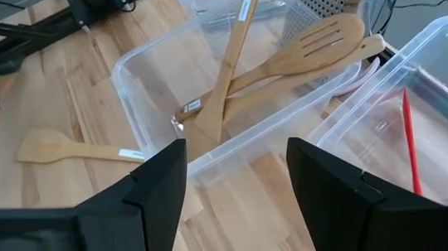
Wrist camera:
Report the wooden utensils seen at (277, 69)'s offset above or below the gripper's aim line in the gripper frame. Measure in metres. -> down 0.024 m
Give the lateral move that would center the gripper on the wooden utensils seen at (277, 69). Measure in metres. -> right 0.065 m
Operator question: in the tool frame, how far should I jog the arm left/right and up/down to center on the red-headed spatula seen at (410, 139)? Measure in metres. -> right 0.252 m / down 0.119 m
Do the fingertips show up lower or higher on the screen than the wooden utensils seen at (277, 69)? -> lower
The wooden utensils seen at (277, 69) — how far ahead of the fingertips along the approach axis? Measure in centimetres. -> about 22.9 cm
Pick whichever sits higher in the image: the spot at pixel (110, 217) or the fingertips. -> the fingertips
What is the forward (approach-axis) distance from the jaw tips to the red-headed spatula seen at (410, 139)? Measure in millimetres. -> about 225 mm
